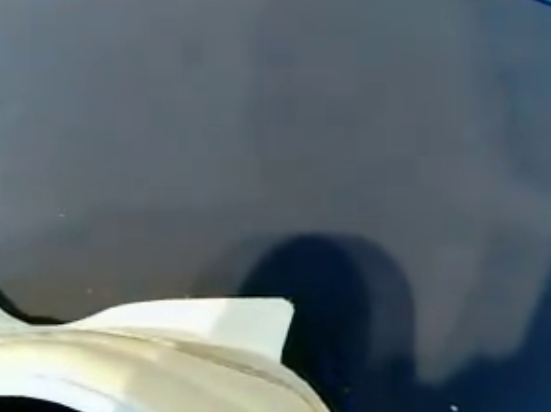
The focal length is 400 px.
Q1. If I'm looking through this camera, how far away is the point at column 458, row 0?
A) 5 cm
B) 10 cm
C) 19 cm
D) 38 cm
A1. C

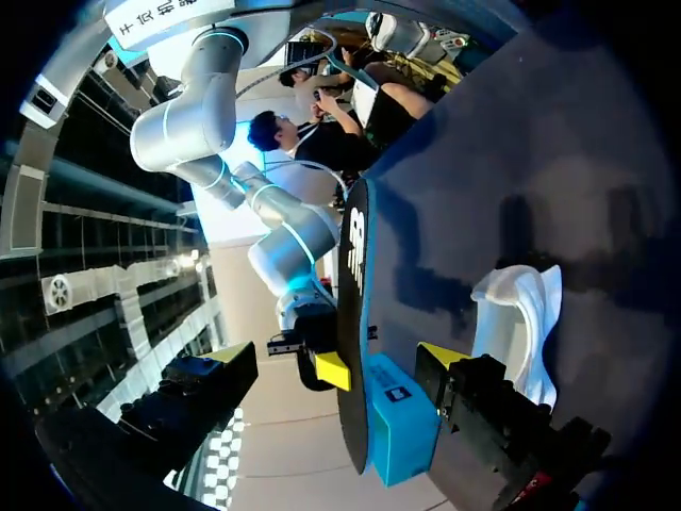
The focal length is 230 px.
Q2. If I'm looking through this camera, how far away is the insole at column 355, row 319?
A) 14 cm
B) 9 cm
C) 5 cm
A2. A

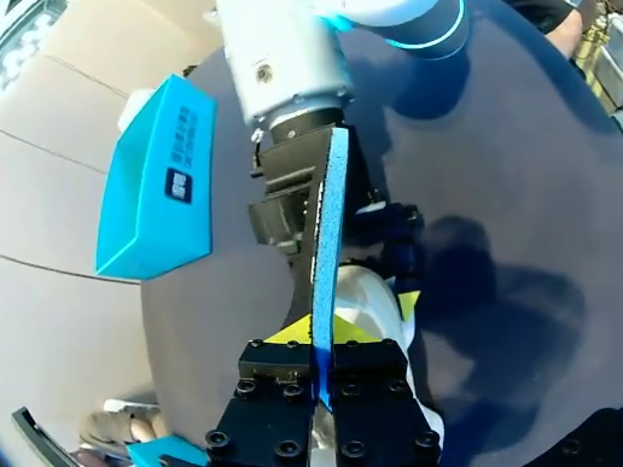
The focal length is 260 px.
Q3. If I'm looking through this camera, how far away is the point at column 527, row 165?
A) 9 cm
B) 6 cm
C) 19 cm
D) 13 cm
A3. C

